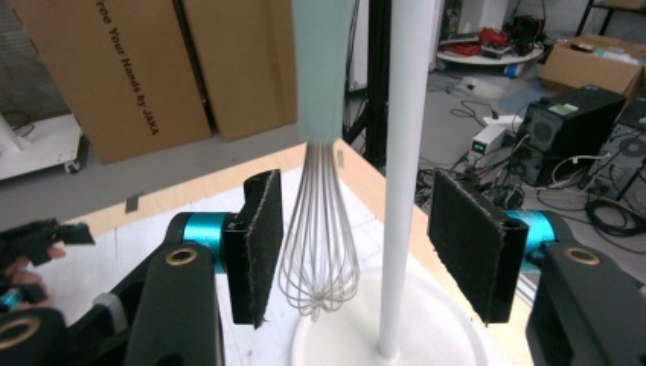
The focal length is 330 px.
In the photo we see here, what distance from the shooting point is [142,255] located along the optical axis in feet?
1.64

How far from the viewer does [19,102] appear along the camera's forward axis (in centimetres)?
221.0

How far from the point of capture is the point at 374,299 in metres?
0.40

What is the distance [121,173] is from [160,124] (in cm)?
35.0

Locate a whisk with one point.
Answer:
(319, 229)

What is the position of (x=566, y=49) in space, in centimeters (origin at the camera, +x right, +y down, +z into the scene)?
(148.2, -81.4, 199.2)

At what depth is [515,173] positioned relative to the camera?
159.3cm

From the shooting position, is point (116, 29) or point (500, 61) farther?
point (500, 61)

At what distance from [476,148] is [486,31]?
1.41 m

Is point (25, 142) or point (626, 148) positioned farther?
point (25, 142)

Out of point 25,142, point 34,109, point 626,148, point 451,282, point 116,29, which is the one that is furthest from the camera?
point 34,109

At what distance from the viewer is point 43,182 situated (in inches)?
71.48

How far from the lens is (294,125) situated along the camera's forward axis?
215.8 centimetres

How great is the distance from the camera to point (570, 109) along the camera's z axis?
132.4 centimetres

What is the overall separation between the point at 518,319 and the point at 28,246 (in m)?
0.58

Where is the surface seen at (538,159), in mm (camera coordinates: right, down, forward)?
(955, -107, 1449)

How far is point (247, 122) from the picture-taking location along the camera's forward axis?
2.06 meters

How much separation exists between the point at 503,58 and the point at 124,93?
2.56 m
